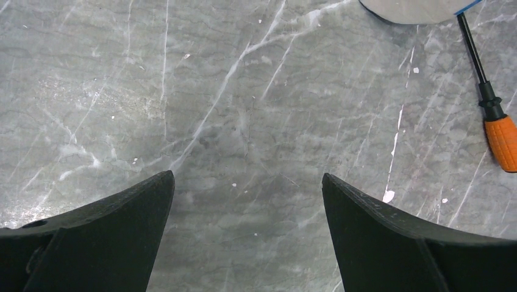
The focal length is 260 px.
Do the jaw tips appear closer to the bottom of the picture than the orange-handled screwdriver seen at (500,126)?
yes
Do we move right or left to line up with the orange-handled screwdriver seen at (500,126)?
right
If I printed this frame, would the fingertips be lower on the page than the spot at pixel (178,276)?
no
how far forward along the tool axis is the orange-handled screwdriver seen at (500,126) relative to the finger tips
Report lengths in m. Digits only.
0.115
